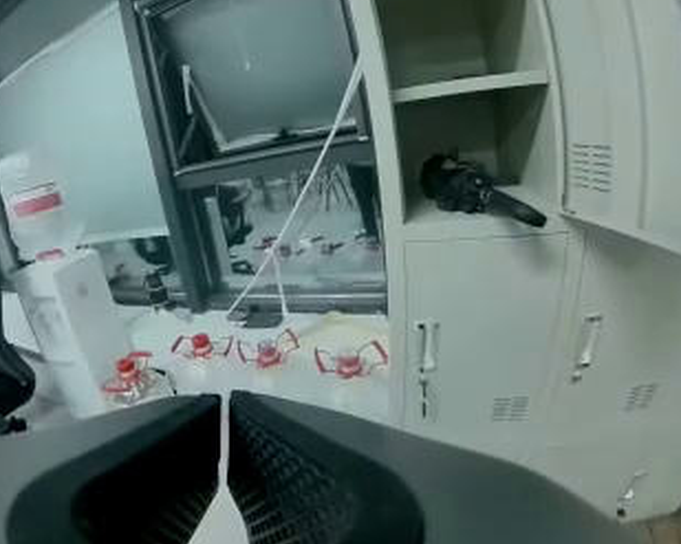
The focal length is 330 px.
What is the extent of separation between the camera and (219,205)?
1.516m

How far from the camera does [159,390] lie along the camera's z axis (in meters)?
0.966

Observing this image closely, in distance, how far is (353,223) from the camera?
153.8 centimetres

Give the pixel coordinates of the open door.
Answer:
(651, 58)

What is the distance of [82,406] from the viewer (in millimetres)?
1143

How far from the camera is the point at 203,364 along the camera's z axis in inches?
40.20

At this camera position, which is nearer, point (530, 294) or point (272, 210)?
point (530, 294)

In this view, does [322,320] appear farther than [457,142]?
Yes

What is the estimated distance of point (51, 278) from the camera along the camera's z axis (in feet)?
3.017

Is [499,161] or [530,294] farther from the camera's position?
[499,161]

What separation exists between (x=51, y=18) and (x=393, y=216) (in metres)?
2.371

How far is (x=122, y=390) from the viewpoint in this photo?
0.904 meters

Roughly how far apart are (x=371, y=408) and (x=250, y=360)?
1.300 feet

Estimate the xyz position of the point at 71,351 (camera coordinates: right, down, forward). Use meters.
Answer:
(-1.039, 0.355, 1.031)

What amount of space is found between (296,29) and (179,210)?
93.6 cm

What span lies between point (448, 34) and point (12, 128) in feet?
8.717

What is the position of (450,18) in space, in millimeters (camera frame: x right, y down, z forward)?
(313, -605, 719)

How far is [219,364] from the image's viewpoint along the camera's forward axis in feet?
3.329
